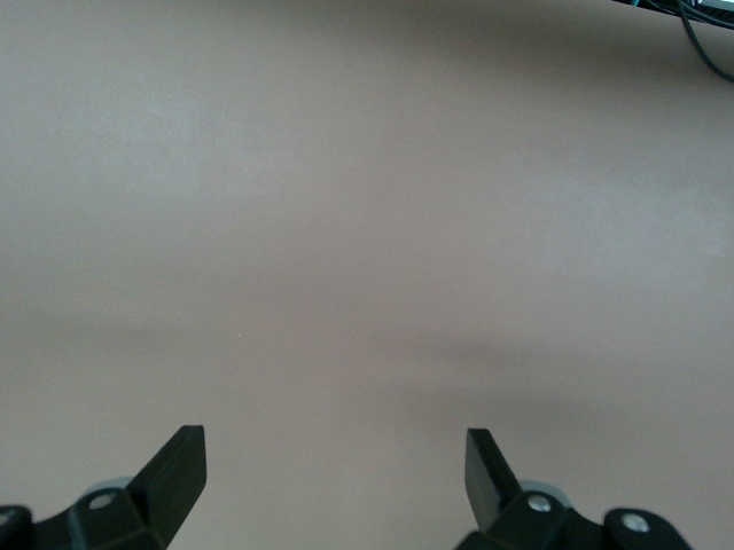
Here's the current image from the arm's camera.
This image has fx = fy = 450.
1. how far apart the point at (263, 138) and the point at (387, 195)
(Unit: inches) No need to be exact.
That's roughly 7 inches.
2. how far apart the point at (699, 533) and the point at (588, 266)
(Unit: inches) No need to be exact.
That's roughly 17 inches.
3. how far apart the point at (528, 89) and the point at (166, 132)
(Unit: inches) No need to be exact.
That's roughly 18 inches.
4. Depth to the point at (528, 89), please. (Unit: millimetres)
About 559 millimetres from the camera.
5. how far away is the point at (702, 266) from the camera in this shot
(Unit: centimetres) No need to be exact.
60 centimetres.
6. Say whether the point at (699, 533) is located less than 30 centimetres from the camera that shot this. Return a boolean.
false
